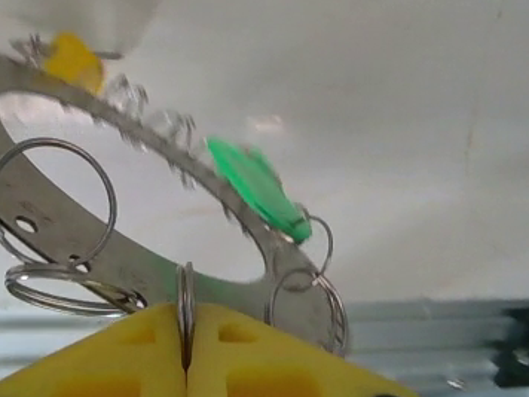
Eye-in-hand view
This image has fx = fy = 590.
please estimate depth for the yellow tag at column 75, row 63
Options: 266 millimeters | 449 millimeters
266 millimeters
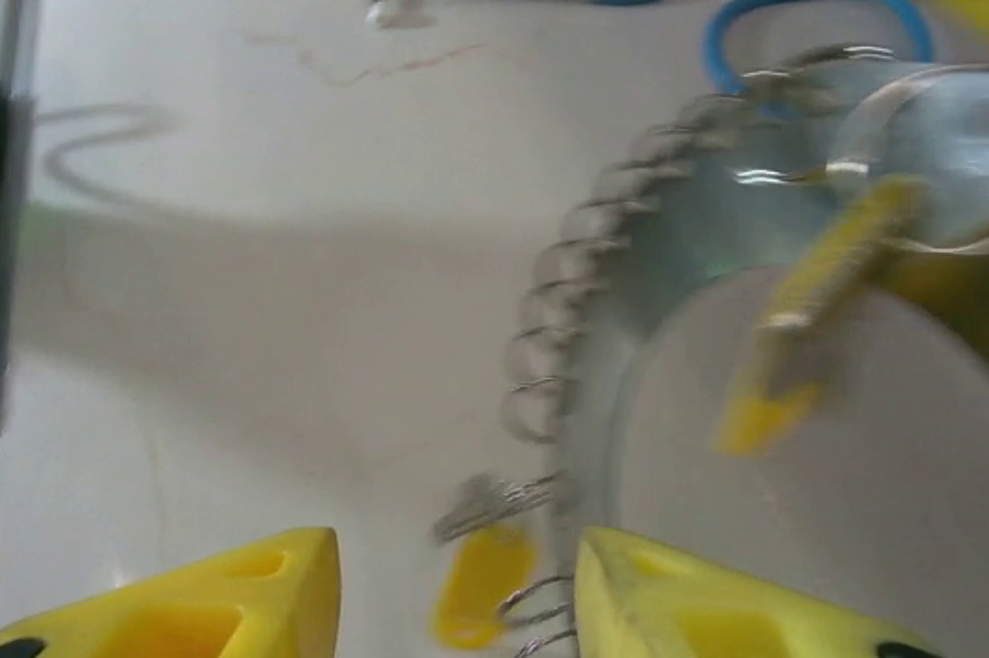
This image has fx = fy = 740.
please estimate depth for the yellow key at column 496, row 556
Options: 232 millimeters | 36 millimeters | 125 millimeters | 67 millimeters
232 millimeters
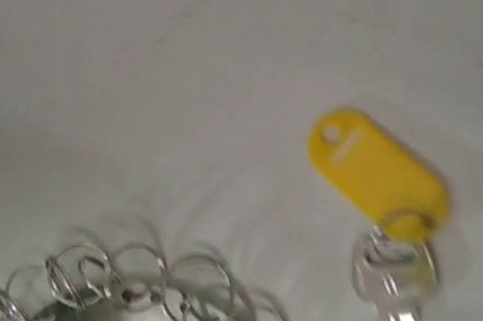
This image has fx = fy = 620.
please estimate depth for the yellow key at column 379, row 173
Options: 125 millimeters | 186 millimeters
186 millimeters
